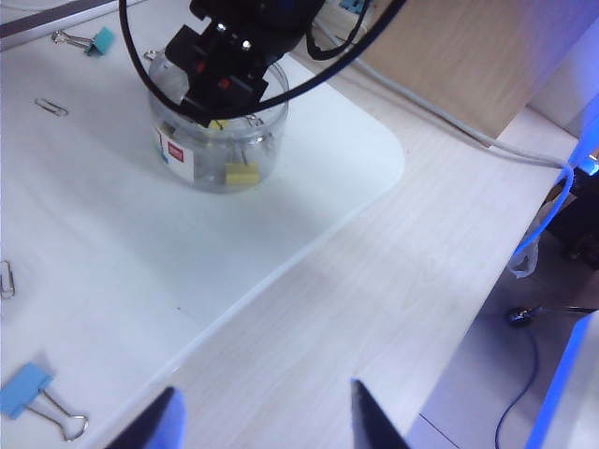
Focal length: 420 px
To reach the teal clip located at (94,40) from the image centre, should the gripper move away from or towards the image's right edge?

away from

If you ran a tape measure from the lens to each object, which of the teal clip located at (94,40) or the bright blue clip located at (28,393) would give the smaller reading?

the bright blue clip

Hooking the bright blue clip located at (28,393) and towing it rightward across the picture would take it which way, away from the centre or toward the centre?

toward the centre

Turning the picture 90 degrees clockwise into portrait, which half would hold the teal clip located at (94,40), the bottom or top?

top

